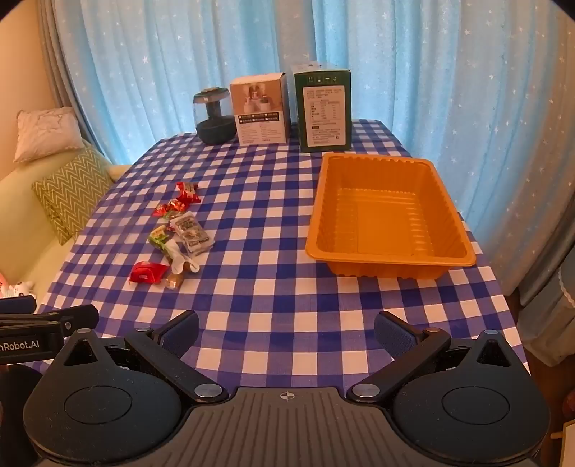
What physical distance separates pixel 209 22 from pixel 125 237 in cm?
83.0

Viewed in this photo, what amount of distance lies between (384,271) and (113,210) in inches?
23.61

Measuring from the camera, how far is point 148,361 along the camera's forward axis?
0.205 feet

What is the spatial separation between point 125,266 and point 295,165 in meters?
0.413

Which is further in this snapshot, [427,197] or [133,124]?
[133,124]

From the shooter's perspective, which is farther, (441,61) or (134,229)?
(441,61)

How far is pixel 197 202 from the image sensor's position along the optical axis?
527 mm

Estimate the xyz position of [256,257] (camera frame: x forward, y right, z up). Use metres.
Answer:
(0.404, -0.044, -0.014)

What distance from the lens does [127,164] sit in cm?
122.3

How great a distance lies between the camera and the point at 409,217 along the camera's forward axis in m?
0.436

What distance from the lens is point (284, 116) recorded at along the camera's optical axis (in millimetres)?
647

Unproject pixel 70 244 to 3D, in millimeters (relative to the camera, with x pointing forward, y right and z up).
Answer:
(1037, -1085, 19)

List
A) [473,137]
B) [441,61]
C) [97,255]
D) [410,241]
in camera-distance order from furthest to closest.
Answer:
[473,137] > [441,61] > [97,255] > [410,241]

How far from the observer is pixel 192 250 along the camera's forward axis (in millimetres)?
408

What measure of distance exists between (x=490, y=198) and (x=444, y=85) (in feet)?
1.689

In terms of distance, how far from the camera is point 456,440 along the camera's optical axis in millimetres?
33

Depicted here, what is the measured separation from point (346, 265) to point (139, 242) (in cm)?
37.7

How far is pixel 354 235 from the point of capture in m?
0.419

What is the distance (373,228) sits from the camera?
425 mm

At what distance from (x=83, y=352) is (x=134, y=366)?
18 millimetres

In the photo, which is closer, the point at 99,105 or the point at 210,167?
the point at 210,167

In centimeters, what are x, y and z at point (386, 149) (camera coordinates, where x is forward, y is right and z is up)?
(62.1, 25.6, 25.1)

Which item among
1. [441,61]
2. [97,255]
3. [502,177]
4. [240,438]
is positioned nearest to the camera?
[240,438]
